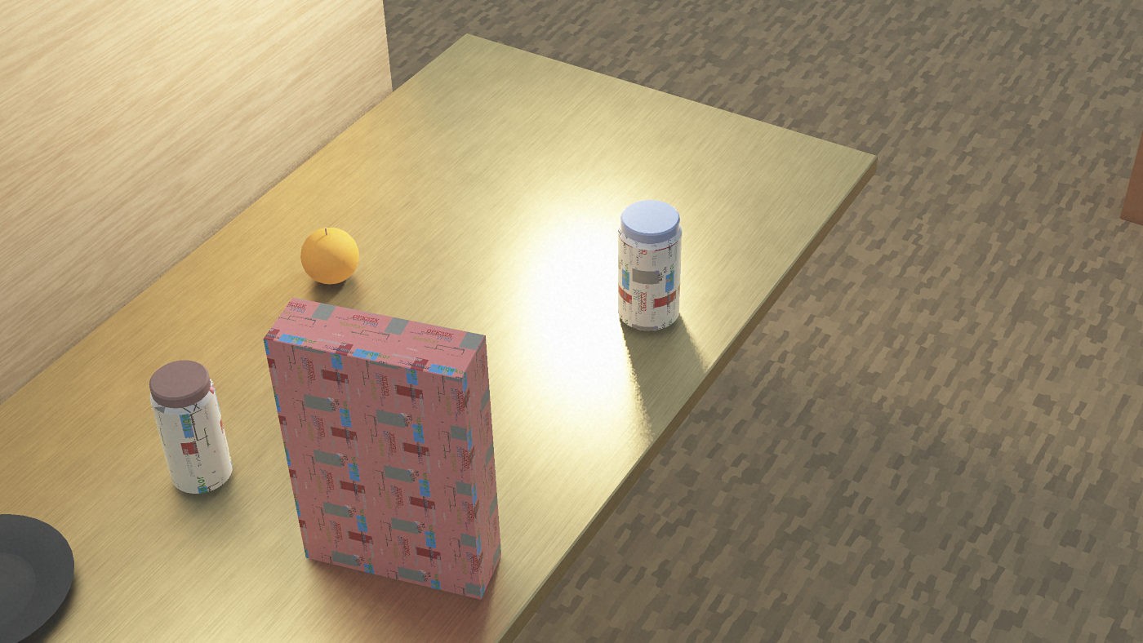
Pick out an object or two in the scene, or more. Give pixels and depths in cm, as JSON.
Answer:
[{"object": "jar", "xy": [649, 265], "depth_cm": 176.6}]

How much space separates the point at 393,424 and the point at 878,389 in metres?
1.80

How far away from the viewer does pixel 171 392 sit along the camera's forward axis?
1.56 metres

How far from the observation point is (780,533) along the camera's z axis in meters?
2.76

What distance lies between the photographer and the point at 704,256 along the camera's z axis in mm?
1943

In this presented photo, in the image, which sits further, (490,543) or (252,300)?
(252,300)

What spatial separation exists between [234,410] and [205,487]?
0.13 m

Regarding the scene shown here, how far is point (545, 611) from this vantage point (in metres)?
2.64

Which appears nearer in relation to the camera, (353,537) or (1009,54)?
(353,537)

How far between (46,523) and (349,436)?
38.5 cm

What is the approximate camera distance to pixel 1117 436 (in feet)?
9.62

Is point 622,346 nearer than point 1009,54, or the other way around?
point 622,346

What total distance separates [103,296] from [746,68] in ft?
7.31

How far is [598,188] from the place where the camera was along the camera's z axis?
2.06 m

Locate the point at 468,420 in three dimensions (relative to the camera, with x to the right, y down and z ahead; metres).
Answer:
(-0.092, 0.088, 1.383)

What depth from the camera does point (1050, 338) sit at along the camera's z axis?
314.7cm

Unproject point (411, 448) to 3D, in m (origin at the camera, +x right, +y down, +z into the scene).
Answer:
(-0.146, 0.116, 1.421)

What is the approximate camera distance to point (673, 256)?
1.77 meters
